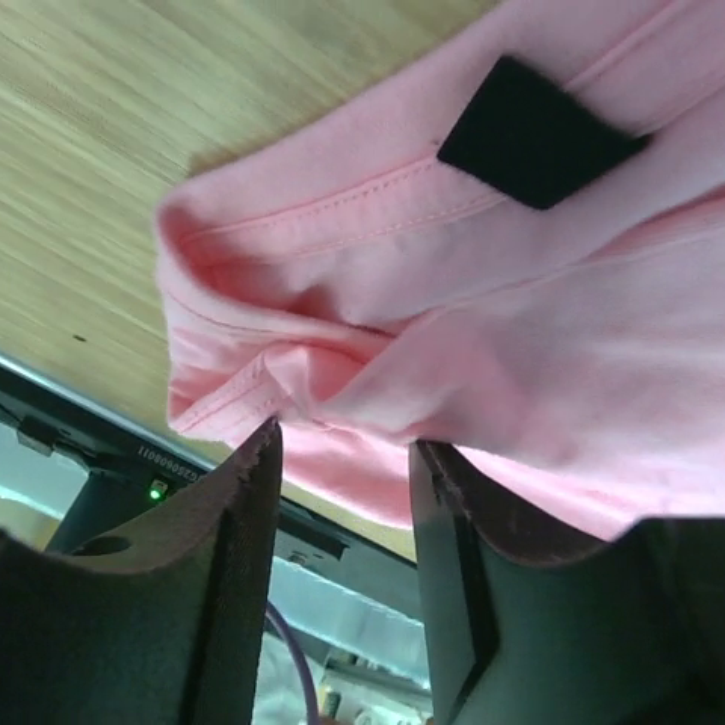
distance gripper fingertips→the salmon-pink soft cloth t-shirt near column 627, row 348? It's 7.1cm.
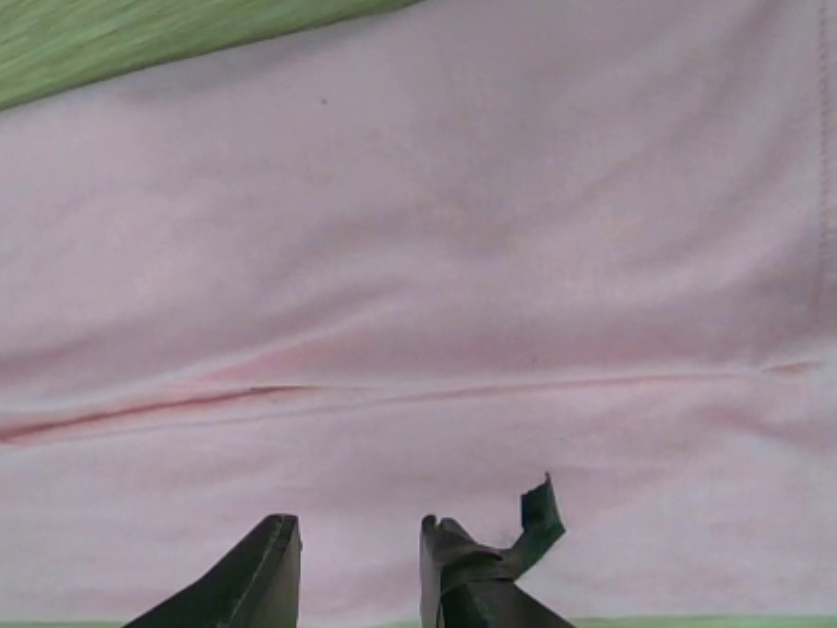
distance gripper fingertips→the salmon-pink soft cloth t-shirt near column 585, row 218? It's 11.5cm.
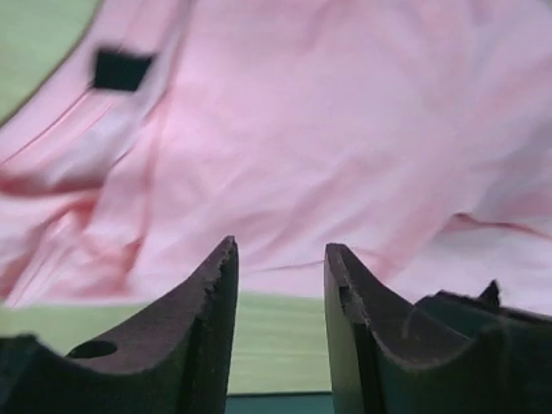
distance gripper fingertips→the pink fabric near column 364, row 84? It's 11.2cm.
